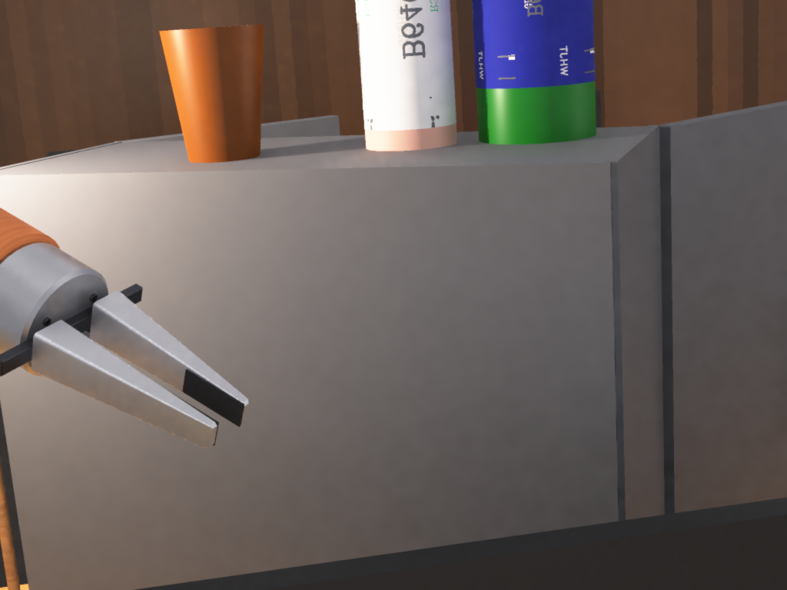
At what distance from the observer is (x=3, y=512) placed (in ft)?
3.600

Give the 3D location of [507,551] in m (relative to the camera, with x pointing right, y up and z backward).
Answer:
(0.058, -0.131, -0.598)

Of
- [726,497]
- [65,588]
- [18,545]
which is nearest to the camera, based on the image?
[65,588]

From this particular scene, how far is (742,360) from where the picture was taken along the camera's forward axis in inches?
39.95

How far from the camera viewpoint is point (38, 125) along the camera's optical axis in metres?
3.343

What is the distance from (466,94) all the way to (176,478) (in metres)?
2.740

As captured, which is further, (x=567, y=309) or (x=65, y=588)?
(x=65, y=588)

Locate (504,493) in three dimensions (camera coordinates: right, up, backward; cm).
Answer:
(7.5, -13.5, -79.6)

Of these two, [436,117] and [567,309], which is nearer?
[567,309]

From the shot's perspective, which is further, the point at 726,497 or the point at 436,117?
the point at 726,497

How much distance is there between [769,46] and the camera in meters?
3.596

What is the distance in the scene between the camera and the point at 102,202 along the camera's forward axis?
0.847 m

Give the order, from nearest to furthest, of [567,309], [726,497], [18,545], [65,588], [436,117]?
[567,309] → [436,117] → [65,588] → [726,497] → [18,545]

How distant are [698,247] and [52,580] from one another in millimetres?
587

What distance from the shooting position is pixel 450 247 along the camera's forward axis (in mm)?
766

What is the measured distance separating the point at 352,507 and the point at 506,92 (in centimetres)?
31.7

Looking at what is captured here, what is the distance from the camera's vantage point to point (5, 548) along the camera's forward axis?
1.105 metres

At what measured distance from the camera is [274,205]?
0.802m

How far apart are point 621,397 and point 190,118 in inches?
14.43

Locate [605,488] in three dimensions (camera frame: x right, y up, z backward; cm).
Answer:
(13.9, -12.8, -77.1)

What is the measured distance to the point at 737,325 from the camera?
1.002 meters

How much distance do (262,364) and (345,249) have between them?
0.360 ft

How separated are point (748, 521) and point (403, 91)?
393mm
